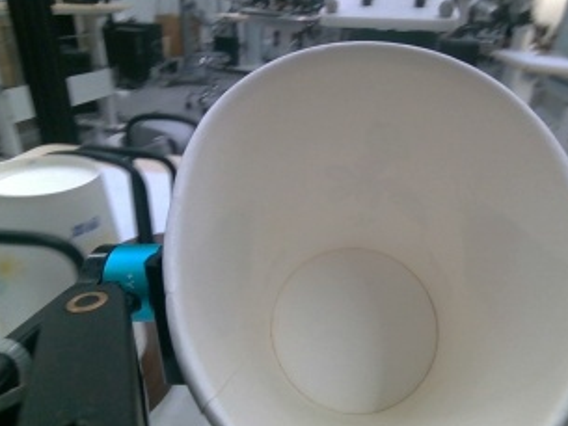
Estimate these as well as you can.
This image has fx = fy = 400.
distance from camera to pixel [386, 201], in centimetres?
I'd say 11 centimetres.
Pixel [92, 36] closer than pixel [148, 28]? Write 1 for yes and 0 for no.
1
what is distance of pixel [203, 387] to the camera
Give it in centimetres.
Maybe 6 centimetres.
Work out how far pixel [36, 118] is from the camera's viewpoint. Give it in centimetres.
Estimated at 127 centimetres.
